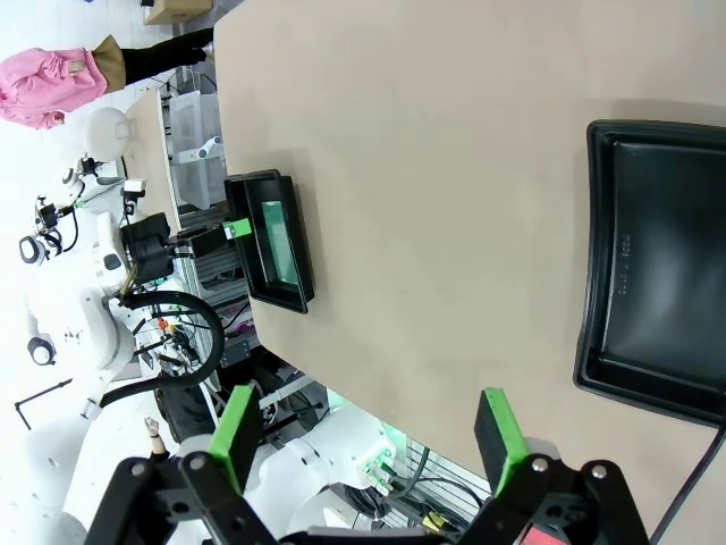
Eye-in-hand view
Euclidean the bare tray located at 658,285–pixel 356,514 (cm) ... 105.4
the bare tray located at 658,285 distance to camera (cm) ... 23.0
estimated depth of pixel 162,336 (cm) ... 199.4
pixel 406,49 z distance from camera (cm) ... 32.2
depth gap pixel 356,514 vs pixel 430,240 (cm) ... 64.7
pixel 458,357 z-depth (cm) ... 39.6
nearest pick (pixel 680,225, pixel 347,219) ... pixel 680,225
